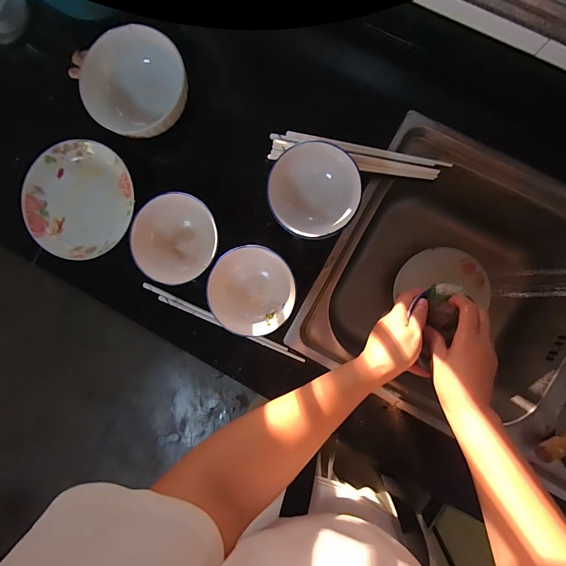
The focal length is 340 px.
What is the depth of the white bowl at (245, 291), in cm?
49.3
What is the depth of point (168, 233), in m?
0.468
